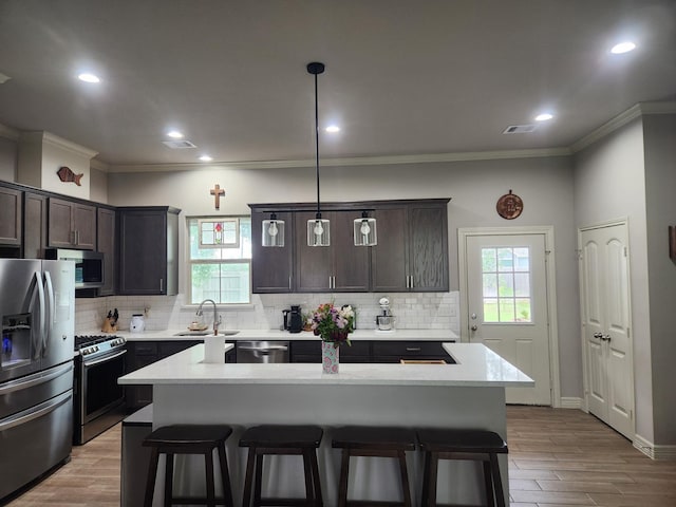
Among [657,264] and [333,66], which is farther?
[657,264]

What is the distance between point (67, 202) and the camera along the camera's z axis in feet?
13.6

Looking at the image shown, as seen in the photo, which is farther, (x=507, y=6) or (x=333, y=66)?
(x=333, y=66)

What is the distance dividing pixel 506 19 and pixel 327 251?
9.92 ft

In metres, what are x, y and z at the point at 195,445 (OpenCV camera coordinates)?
(-0.77, 1.04, 2.25)

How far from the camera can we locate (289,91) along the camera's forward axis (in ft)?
10.4

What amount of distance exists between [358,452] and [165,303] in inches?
149

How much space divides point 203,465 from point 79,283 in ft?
8.59

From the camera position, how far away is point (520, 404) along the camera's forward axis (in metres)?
4.80

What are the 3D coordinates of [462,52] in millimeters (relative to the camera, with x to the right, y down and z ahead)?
(786, -1275, 2631)

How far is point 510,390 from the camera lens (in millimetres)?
4773

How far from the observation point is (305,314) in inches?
200

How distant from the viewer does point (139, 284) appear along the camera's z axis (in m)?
4.95

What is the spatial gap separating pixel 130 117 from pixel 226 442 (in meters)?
2.86

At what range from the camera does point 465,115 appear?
3.73 meters

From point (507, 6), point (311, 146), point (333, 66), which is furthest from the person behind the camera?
point (311, 146)

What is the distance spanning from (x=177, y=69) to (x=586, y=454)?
4.42 metres

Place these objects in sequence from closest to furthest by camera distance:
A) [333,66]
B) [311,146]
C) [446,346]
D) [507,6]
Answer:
[507,6]
[333,66]
[446,346]
[311,146]

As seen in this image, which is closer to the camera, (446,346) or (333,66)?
(333,66)

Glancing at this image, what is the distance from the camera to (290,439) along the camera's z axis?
2.28 metres

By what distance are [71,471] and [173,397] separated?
161 cm

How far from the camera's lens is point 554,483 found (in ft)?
10.1

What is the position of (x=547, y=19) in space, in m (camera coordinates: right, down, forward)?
(1.15, -1.29, 2.29)
